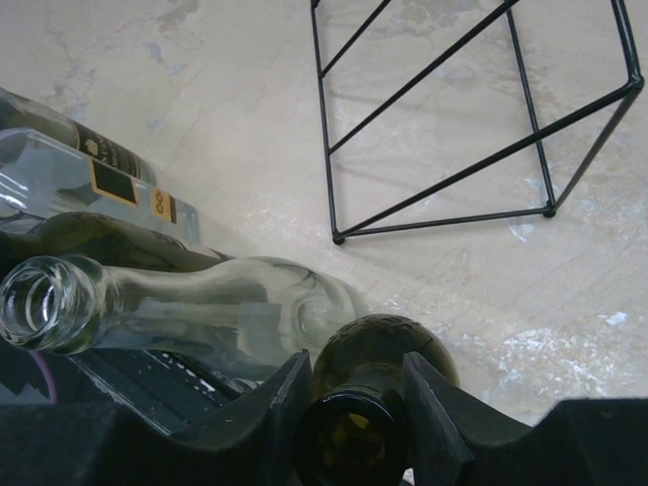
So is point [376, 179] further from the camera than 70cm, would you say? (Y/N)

N

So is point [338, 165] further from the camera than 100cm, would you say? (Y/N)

N

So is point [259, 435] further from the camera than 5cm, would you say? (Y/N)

Y

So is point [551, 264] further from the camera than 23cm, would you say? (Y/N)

Y

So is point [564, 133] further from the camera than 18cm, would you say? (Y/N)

Y

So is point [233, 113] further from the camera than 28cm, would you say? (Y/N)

Y

